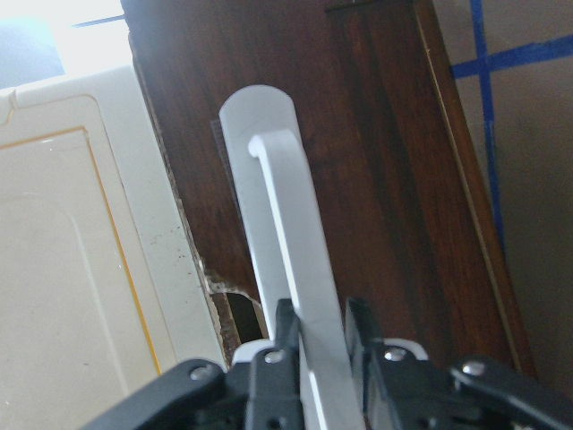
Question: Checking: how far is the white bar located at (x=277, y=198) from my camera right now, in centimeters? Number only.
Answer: 13.5

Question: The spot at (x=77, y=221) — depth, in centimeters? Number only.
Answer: 26.1

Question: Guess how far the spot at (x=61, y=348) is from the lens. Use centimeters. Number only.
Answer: 25.7

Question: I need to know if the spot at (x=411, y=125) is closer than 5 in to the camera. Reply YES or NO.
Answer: NO

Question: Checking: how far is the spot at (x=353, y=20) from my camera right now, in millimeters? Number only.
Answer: 286

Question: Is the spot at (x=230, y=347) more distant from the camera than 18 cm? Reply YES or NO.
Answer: YES

